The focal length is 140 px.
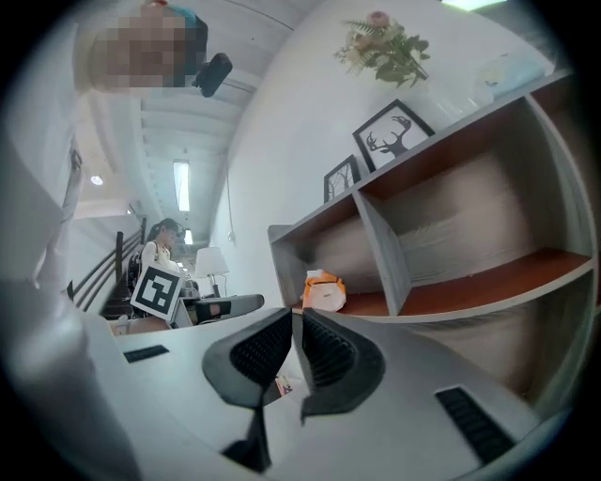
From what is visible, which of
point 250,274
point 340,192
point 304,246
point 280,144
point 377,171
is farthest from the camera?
point 250,274

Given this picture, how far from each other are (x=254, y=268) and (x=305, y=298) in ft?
2.412

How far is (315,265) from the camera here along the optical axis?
482 millimetres

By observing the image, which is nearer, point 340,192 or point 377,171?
point 377,171

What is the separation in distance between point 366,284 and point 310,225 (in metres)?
0.210

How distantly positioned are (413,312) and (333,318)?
0.554ft

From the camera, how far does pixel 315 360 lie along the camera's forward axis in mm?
83

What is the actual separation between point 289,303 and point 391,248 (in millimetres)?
325

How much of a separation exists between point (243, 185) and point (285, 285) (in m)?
0.964

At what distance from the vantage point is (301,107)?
0.497 metres

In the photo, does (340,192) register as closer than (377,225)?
No

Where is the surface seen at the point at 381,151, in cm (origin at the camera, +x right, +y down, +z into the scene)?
(17.5, -19.0, 25.5)

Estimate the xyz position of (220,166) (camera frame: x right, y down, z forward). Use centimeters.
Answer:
(-127.1, -114.1, 191.7)

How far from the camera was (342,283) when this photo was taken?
296mm

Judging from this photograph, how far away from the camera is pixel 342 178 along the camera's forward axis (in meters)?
0.349

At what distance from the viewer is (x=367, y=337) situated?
0.201 feet

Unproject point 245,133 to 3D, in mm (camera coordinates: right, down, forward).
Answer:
(-512, -974, 1086)

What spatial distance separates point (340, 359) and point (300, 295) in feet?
1.305

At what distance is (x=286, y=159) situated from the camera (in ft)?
1.951

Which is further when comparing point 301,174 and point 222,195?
point 222,195

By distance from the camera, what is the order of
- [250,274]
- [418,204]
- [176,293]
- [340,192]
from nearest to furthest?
1. [176,293]
2. [418,204]
3. [340,192]
4. [250,274]

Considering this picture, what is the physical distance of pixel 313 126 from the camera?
17.90 inches

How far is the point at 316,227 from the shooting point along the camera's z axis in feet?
1.260
